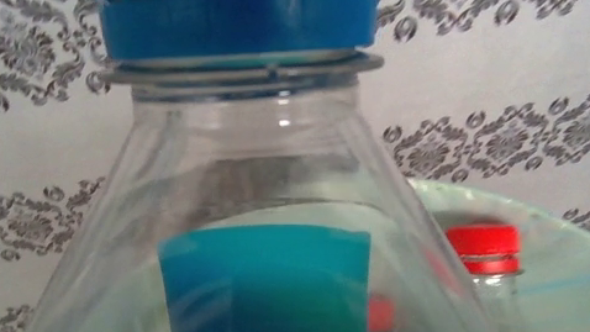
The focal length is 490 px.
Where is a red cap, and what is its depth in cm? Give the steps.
Location: (496, 241)
Endpoints: (456, 249), (520, 249)
Span in the image = 520 - 456 = 64 px
True span ≈ 2.6 cm
Distance from the camera = focal length · true span / span in the image = 490 · 2.6 / 64 = 19.9 cm
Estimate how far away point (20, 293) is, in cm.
41.4
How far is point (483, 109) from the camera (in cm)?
33.1
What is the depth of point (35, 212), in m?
0.346
